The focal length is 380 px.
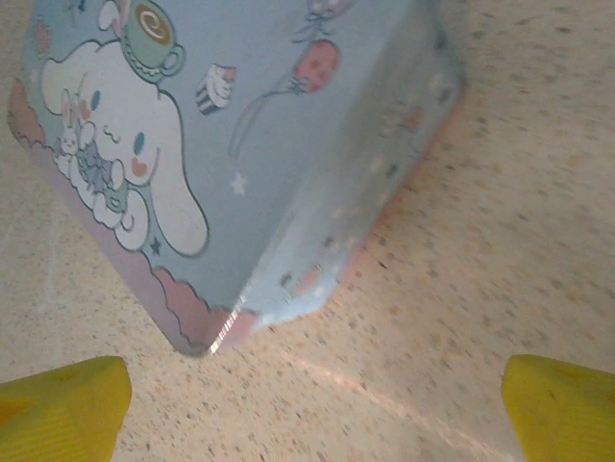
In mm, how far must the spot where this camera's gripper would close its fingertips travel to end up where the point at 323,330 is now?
85

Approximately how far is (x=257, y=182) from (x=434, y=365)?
105 mm

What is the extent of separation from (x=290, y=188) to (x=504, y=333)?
100 mm

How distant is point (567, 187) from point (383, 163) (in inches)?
2.54

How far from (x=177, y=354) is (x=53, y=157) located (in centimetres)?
13.1

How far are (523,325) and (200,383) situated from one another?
17.4 centimetres

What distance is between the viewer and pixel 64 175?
0.515 ft

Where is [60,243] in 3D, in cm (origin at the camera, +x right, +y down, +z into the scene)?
(-20.5, 0.7, 30.6)

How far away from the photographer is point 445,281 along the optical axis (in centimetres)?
14.9

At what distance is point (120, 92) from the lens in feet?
0.444

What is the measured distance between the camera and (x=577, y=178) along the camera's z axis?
126 millimetres

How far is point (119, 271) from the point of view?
0.136 metres

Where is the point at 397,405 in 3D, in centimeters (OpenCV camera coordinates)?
(3.7, 7.2, 15.9)

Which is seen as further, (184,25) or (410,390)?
(410,390)

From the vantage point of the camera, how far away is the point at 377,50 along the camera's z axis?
84mm

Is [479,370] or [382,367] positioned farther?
[382,367]

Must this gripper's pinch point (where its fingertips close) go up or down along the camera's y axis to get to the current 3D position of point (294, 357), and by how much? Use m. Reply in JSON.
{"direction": "down", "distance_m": 0.026}

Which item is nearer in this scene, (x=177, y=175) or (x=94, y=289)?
(x=177, y=175)

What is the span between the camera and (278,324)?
19.1 cm

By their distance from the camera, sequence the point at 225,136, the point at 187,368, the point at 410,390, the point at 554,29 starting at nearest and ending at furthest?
1. the point at 225,136
2. the point at 554,29
3. the point at 410,390
4. the point at 187,368

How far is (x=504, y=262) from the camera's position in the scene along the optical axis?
0.452 ft

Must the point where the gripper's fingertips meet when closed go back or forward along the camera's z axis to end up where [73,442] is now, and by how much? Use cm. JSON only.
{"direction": "back", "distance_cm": 1.9}

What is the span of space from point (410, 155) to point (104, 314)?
0.247 meters

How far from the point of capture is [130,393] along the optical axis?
0.319 feet

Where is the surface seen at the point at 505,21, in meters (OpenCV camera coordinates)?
(0.073, -0.079, 0.137)

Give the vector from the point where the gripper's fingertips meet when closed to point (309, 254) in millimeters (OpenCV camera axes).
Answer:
(-1, -28, 30)

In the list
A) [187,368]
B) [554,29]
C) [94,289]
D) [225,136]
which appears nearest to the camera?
[225,136]
